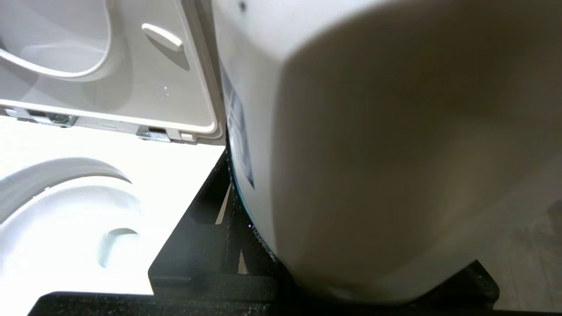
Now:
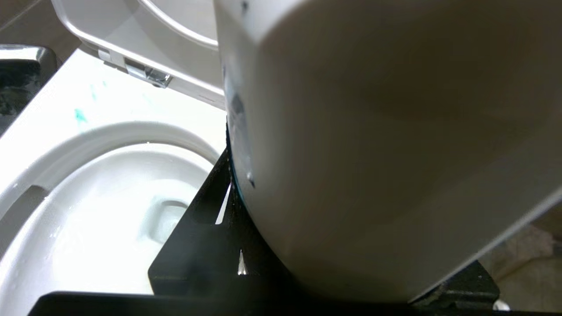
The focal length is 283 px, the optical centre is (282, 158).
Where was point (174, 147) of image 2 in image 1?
[97, 177]
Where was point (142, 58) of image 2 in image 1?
[44, 106]
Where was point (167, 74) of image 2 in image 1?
[69, 115]
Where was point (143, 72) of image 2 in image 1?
[47, 118]
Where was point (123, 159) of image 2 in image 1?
[55, 198]
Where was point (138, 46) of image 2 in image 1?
[30, 96]
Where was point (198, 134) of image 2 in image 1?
[102, 159]
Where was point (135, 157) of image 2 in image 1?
[66, 194]
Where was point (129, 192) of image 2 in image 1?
[71, 228]
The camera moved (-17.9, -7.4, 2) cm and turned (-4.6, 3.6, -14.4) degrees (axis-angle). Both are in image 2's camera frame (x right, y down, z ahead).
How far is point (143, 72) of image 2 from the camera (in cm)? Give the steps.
In image 1: (47, 118)
Lens distortion: small
Corrected for the turn = (47, 118) rotated by (4.6, -3.6, 14.4) degrees = (31, 27)
Parallax in x = 31 - 143 = -112 px
Pixels from centre = 31 - 282 = -251 px
Depth = (focal length * move right - pixels from centre * move ahead) / parallax = (283 * (-17.9) - (-251) * 2) / (-112) = (-5065.7 - (-502)) / (-112) = -4563.7 / (-112) = 40.7 cm
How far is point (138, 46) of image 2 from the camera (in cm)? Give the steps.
In image 1: (30, 96)
Lens distortion: small
Corrected for the turn = (30, 96) rotated by (4.6, -3.6, 14.4) degrees = (17, -2)
Parallax in x = 17 - 138 = -121 px
Pixels from centre = 17 - 282 = -265 px
Depth = (focal length * move right - pixels from centre * move ahead) / parallax = (283 * (-17.9) - (-265) * 2) / (-121) = (-5065.7 - (-530)) / (-121) = -4535.7 / (-121) = 37.5 cm
